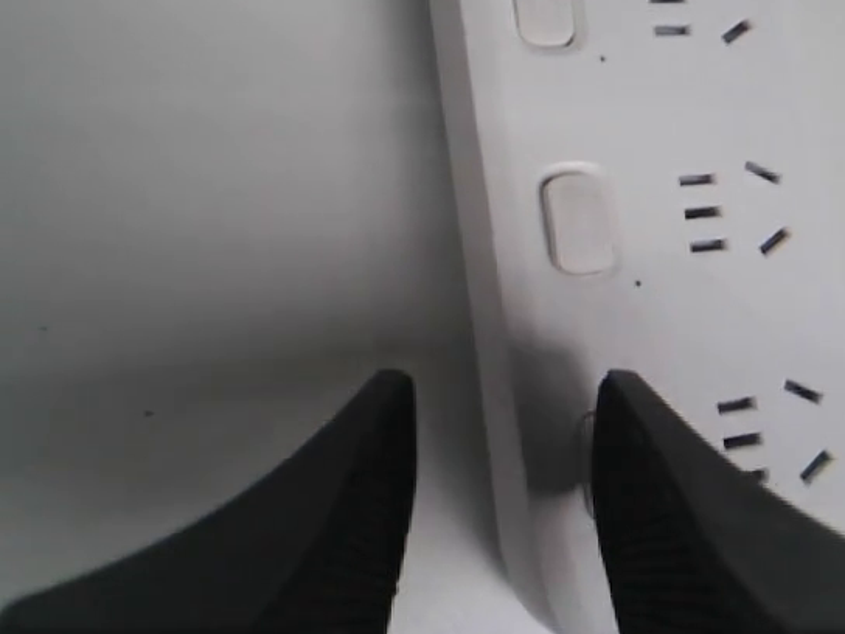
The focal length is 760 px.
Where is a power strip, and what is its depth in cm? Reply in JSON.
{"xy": [640, 190], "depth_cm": 13.8}
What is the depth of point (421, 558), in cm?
14.9
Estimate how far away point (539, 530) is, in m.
0.123
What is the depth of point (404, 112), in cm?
16.2
